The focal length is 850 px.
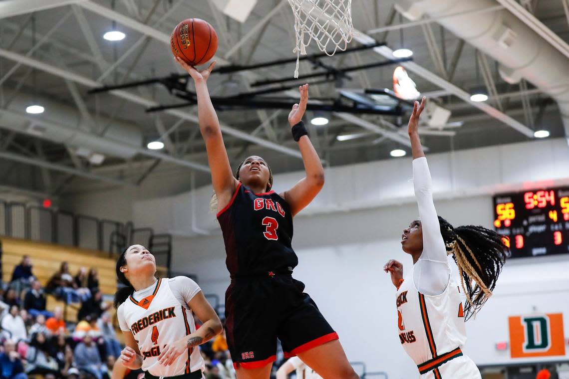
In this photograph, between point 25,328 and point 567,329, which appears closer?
point 25,328

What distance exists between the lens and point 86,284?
61.2ft

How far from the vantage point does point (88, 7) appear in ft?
39.2

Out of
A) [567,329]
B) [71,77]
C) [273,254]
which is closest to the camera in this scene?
[273,254]

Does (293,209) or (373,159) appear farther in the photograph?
(373,159)

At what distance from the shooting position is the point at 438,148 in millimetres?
20484

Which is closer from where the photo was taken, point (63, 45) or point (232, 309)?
point (232, 309)

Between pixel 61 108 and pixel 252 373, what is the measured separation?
46.2ft

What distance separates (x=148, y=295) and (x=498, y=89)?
48.0 feet

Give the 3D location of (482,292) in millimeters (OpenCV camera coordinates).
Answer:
(1167, 609, 5027)

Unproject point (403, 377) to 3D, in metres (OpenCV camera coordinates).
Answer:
(2.68, 4.24, 19.30)

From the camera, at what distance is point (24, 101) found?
16.9 m

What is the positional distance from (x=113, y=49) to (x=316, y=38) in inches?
439

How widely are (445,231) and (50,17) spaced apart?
40.2 feet

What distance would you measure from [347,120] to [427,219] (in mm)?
15974

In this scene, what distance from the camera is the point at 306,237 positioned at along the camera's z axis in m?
21.9

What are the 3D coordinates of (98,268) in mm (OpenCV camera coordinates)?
(-4562, 1924, 20906)

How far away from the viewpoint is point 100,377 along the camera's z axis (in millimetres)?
14953

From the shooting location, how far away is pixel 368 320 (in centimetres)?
2019

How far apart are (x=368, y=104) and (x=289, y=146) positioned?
304 inches

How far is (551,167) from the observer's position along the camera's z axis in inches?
711

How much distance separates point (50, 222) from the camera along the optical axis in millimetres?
23078

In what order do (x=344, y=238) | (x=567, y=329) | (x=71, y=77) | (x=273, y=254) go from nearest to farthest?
(x=273, y=254) → (x=71, y=77) → (x=567, y=329) → (x=344, y=238)
